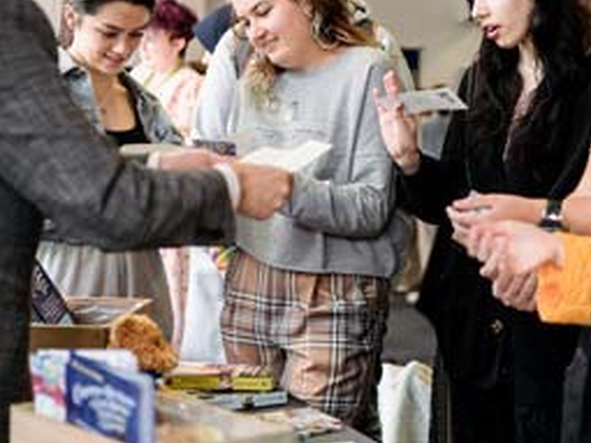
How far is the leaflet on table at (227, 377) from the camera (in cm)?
215.2
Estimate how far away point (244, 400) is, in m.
2.09
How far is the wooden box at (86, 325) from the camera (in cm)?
185.8
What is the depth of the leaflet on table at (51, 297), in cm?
196.0
